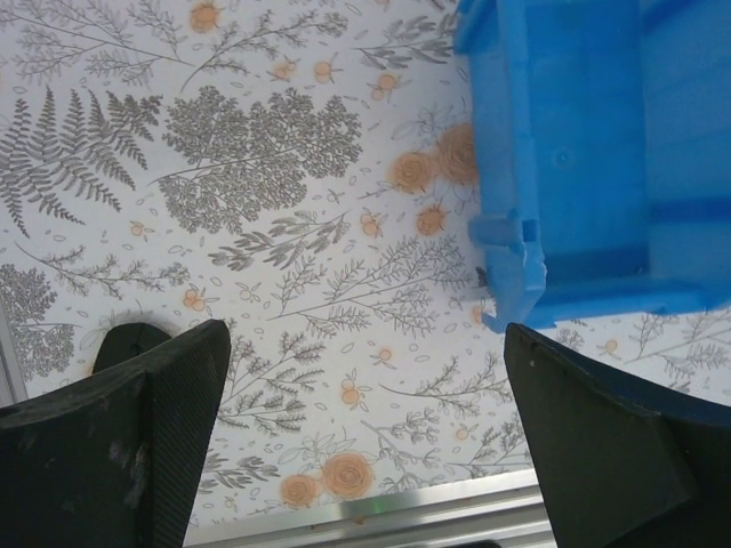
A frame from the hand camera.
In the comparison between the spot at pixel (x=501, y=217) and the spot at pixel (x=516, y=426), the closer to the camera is the spot at pixel (x=501, y=217).
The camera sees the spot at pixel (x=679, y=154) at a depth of 30 cm.
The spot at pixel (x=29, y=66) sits 32 cm from the camera.
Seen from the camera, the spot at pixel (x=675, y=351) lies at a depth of 35 cm.
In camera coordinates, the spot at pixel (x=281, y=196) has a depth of 34 cm.
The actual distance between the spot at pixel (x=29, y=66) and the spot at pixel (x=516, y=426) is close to 46 cm.
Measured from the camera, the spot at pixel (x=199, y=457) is 12 cm away.
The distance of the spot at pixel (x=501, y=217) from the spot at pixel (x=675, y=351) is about 22 cm.
